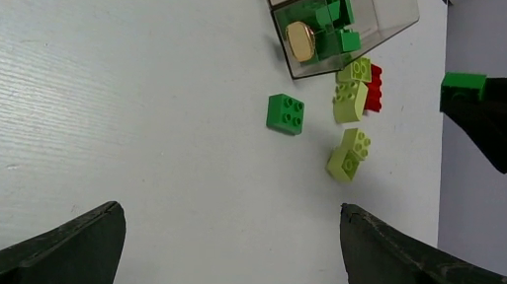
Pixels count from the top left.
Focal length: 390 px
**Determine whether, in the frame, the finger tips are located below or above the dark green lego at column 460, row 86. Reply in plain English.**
The finger tips appear below the dark green lego at column 460, row 86 in the frame.

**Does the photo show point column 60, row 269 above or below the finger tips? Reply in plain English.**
Point column 60, row 269 appears below the finger tips in the photo.

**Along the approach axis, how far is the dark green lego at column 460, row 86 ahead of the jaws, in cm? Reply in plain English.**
Projected onto the approach axis, the distance from the fingertips to the dark green lego at column 460, row 86 comes to 18.2 centimeters.

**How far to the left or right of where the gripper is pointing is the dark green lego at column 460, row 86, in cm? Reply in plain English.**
The arm's lateral step to align the jaws with the dark green lego at column 460, row 86 is 18.8 centimeters right.

